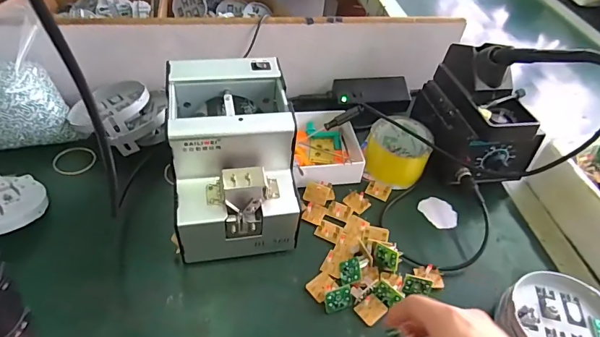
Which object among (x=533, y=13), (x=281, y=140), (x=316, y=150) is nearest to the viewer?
(x=281, y=140)

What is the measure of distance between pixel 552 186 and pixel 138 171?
539 mm

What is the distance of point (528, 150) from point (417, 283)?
238 mm

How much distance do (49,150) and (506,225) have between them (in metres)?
0.613

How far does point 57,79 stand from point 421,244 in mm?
523

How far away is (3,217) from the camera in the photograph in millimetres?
418

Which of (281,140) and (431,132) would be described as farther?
(431,132)

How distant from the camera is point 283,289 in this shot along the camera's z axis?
17.10 inches

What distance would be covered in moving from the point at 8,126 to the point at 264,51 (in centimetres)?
34.1

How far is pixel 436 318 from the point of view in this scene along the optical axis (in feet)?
1.020

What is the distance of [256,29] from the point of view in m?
0.560

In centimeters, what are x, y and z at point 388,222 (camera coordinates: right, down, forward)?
(11.1, 6.7, 50.6)

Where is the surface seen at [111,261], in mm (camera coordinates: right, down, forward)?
(-197, 97, 424)

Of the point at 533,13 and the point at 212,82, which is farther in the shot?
the point at 533,13

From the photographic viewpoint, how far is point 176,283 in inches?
16.91

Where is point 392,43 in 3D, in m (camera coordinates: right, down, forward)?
(0.142, -0.192, 0.622)

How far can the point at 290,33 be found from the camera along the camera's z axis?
22.99 inches

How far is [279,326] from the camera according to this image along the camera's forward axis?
1.350 ft

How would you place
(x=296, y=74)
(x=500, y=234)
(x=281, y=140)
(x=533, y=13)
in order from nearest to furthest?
1. (x=281, y=140)
2. (x=500, y=234)
3. (x=296, y=74)
4. (x=533, y=13)

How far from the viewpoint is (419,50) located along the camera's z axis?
64.3 centimetres

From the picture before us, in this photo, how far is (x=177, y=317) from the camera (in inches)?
16.07

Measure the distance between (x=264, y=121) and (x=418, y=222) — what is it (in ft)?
0.810

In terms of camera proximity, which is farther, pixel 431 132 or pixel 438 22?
pixel 438 22
